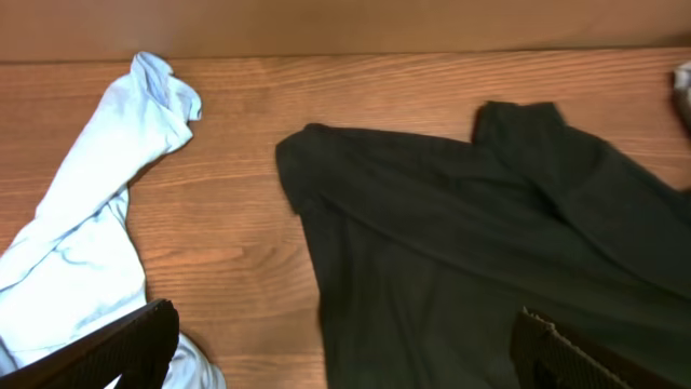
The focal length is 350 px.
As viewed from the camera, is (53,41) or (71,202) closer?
(71,202)

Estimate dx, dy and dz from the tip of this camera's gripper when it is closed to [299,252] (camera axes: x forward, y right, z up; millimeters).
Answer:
(329, -56, -35)

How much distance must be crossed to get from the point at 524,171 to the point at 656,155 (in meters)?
0.203

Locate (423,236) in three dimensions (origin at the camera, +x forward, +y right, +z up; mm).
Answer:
(432, 94, -50)

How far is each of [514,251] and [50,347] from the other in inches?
21.02

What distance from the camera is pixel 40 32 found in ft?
1.296

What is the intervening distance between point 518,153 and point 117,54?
52.5 cm

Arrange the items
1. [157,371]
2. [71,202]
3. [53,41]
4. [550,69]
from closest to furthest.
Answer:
1. [157,371]
2. [71,202]
3. [53,41]
4. [550,69]

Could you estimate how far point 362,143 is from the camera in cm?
45.0

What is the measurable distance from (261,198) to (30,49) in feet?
1.105

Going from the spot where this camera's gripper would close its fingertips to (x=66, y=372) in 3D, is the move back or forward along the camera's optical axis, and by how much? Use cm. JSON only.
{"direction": "back", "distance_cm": 3.6}

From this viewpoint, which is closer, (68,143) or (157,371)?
(157,371)

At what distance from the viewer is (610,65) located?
19.19 inches

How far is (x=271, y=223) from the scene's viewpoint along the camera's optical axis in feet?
1.410

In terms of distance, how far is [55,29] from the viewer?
38.9 cm

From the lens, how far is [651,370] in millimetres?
393

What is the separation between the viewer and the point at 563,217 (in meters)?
0.423

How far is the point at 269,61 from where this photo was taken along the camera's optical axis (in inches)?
18.52

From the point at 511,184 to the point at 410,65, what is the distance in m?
0.205

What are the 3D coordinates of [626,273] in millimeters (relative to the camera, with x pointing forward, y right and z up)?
(419, 338, -95)

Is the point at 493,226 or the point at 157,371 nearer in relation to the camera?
the point at 157,371

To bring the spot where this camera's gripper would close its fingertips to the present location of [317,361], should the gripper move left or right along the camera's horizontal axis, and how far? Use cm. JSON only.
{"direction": "left", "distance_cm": 3.2}

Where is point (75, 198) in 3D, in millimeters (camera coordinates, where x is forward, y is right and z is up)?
(386, -302, -3)

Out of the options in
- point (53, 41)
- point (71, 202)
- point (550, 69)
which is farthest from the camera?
point (550, 69)

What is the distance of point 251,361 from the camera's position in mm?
399

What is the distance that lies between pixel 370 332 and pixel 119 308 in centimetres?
28.6

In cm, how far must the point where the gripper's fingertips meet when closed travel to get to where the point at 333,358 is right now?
34.1
